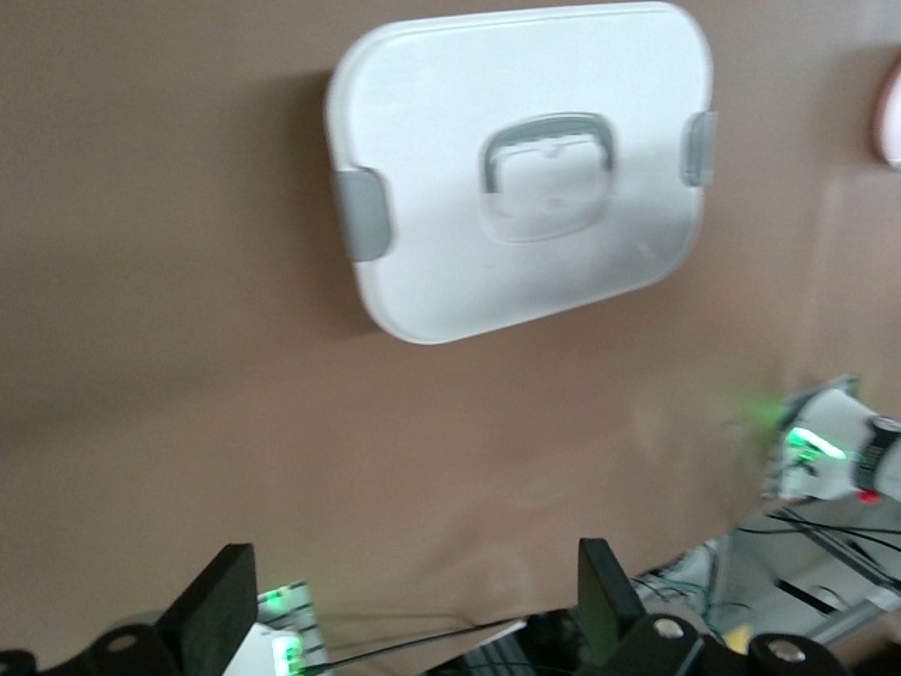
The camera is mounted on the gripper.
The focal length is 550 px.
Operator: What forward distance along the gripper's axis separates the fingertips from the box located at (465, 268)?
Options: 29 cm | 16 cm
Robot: 29 cm
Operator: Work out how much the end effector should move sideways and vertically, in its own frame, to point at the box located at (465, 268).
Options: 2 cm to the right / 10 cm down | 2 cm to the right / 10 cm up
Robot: 2 cm to the right / 10 cm up
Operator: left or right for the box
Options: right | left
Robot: right
